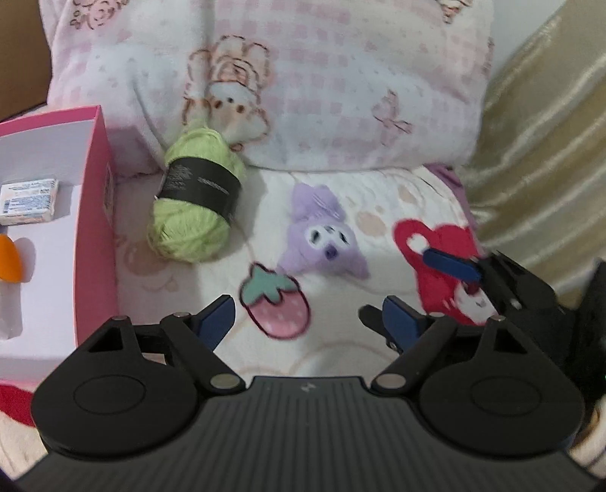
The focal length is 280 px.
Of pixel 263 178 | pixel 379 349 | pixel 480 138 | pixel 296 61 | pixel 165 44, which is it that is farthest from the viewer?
pixel 480 138

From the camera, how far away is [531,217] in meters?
0.548

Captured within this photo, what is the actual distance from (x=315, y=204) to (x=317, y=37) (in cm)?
18.6

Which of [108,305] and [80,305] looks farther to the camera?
[108,305]

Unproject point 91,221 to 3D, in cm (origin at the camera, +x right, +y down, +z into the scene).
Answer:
(-14.8, -0.8, 15.4)

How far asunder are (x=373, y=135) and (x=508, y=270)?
0.234 m

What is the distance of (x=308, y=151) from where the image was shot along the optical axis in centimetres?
33.3

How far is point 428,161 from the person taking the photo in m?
0.423

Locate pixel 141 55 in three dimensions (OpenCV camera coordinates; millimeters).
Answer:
(-153, -166, 191)

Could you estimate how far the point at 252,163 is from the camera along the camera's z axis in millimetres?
314

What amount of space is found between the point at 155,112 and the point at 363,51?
0.239 meters

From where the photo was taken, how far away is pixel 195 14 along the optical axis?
186 millimetres

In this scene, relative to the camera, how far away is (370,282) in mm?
322

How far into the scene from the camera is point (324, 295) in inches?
11.54

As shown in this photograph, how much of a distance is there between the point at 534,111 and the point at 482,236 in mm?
397

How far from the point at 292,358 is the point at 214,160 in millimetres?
195

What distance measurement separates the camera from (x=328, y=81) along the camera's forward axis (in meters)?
0.285

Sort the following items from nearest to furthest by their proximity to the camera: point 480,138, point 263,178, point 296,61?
point 296,61, point 263,178, point 480,138

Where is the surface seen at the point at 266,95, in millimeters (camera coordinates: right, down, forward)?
(-41, -143, 269)

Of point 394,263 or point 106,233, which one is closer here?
point 106,233

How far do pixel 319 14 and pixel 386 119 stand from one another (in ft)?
0.520

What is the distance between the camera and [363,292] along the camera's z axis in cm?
31.2

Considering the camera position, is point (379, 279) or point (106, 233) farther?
point (379, 279)
